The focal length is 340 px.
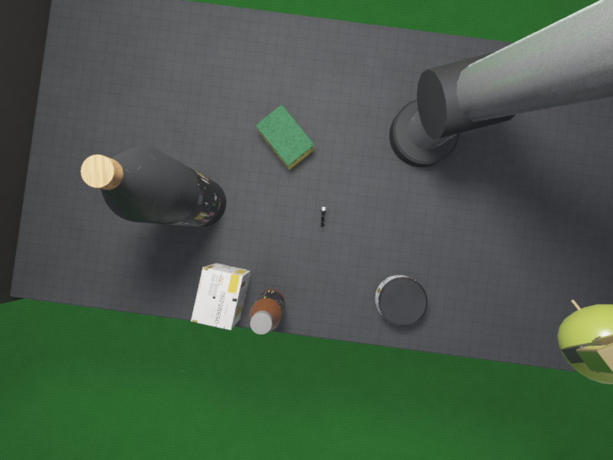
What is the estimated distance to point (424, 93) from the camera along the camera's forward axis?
1.489ft

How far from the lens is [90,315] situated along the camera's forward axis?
1.48 metres

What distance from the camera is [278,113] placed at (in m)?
0.59

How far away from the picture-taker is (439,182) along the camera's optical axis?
2.044 feet

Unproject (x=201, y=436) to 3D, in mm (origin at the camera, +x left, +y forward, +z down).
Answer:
(450, 1469, 882)

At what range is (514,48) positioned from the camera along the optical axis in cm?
30.8

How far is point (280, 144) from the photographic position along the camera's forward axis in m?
0.58

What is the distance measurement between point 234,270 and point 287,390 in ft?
3.54

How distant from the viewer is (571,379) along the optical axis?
1467 mm

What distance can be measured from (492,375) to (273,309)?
1.37m

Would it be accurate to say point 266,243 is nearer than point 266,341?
Yes

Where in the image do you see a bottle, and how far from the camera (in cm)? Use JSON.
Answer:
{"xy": [154, 188], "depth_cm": 36.5}

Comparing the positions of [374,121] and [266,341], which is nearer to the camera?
[374,121]

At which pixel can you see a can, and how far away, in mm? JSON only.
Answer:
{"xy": [401, 300], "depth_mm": 586}

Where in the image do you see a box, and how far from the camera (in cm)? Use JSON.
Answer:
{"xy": [221, 296], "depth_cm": 54.1}

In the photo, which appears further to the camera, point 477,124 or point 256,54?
point 256,54

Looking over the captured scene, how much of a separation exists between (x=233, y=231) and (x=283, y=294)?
0.15 meters

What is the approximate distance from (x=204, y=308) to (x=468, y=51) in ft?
2.11

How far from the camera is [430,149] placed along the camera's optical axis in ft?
1.93

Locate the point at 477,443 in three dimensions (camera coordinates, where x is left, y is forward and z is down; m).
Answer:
(-0.729, 1.465, 0.909)
